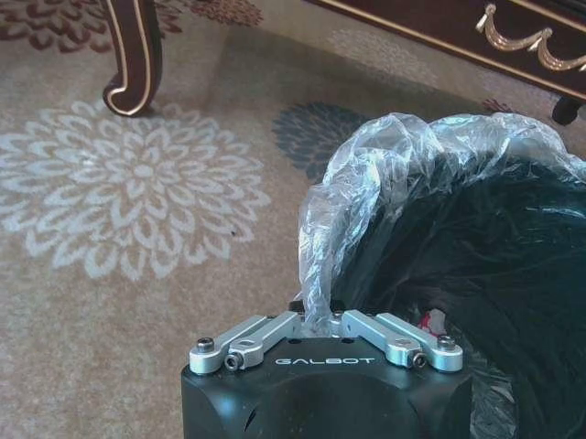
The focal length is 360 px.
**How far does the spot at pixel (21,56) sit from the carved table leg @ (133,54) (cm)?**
28.9 centimetres

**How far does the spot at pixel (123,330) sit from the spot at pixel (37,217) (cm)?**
21.9 centimetres

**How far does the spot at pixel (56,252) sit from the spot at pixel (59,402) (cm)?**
19.9 centimetres

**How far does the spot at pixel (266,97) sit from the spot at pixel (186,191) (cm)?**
39.8 centimetres

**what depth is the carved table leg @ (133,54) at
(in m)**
0.622 metres

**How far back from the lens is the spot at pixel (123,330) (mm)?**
455 millimetres

